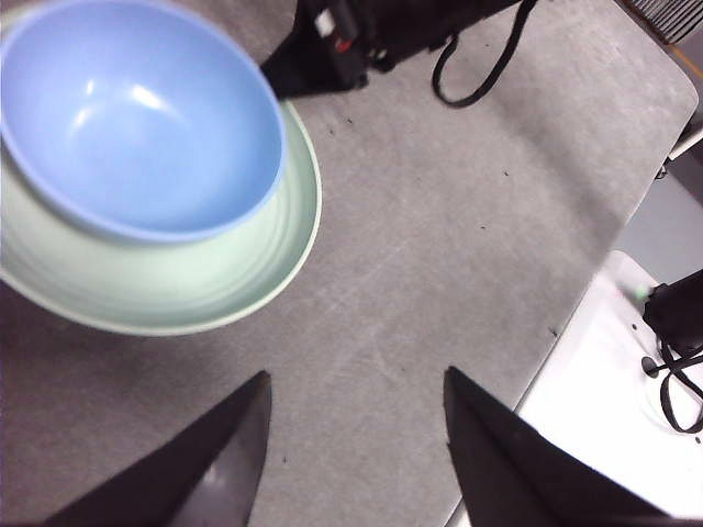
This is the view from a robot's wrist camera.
Q: What's the horizontal offset of the blue bowl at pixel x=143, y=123 from the tool tip in this view? (Unit: cm)
A: left by 12.7
Q: What's the z-distance of the green plate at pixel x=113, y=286 from the camera? (Unit: cm) Just the number.
A: 26.5
Q: which way to nudge the arm for the green plate, left or right
A: left
Q: how much further does the gripper need to advance to be level with the blue bowl
(Unit: cm) Just the number.
A: 19.7
